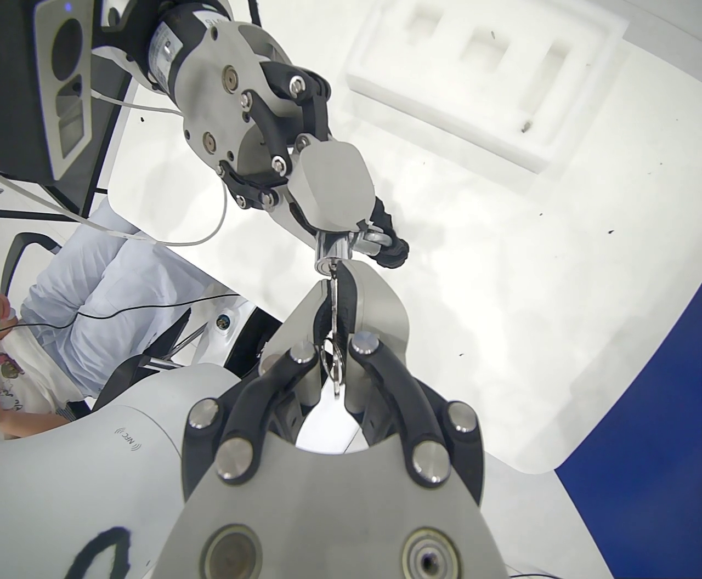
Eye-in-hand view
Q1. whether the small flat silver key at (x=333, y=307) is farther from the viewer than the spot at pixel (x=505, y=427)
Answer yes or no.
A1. No.

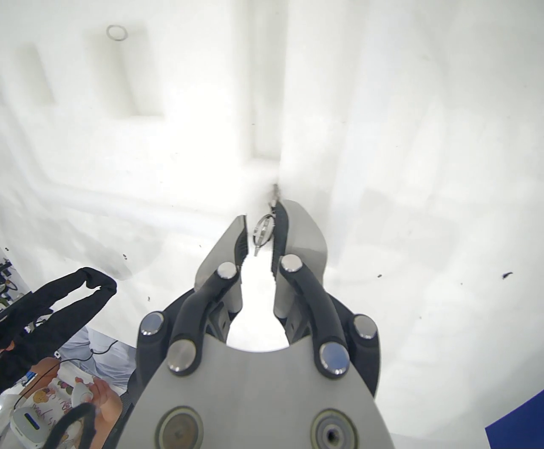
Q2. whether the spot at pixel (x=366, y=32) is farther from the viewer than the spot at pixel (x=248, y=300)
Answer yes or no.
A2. No.

